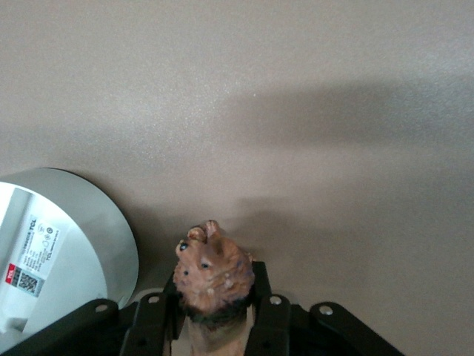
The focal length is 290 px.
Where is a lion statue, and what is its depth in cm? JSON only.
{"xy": [211, 275], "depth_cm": 11.1}
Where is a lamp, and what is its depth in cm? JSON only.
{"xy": [67, 245], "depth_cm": 15.3}
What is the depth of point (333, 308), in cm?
11.0
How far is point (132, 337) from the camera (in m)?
0.087
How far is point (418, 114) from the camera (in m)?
0.151
